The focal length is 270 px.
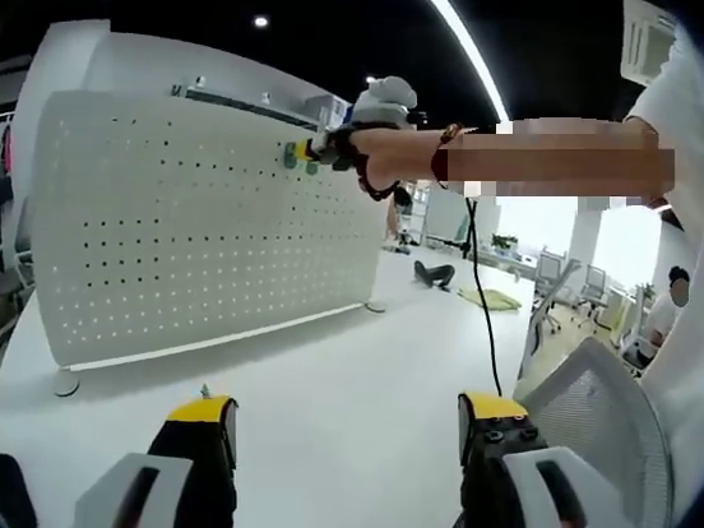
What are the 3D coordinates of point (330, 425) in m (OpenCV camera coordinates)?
(-0.024, 0.195, 0.285)

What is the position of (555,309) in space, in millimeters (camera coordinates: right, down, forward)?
(3670, 772, 3788)

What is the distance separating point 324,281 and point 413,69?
3557 mm

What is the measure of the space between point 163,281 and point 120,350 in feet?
0.423

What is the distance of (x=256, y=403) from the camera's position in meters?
0.293

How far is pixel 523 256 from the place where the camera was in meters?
3.321

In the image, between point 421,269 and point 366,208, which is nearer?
point 366,208

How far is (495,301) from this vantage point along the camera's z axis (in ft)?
2.993

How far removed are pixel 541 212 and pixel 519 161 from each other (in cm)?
563.3

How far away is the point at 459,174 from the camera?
0.204 meters

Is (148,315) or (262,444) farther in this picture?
(148,315)

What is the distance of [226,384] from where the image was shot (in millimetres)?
311

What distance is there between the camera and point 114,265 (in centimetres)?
24.4

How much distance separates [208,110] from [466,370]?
60.5 centimetres

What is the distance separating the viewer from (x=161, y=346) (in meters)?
0.319

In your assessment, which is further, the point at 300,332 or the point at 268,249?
the point at 300,332

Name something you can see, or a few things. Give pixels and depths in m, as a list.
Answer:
- white table [310, 407]: 0.309 m
- pegboard [181, 228]: 0.312 m

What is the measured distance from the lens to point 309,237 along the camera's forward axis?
19.69 inches
